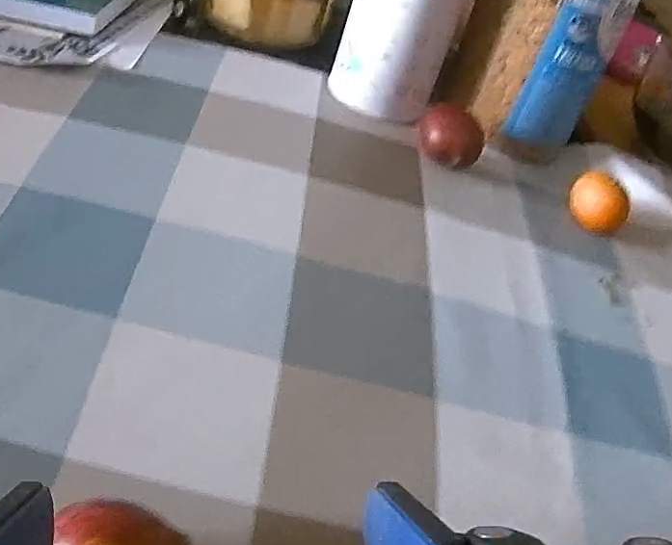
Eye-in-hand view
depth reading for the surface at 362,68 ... 414 mm
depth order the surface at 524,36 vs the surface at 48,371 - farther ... The surface at 524,36
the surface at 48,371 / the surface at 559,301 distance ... 243 mm
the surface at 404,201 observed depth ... 370 mm
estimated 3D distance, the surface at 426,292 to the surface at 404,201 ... 67 mm
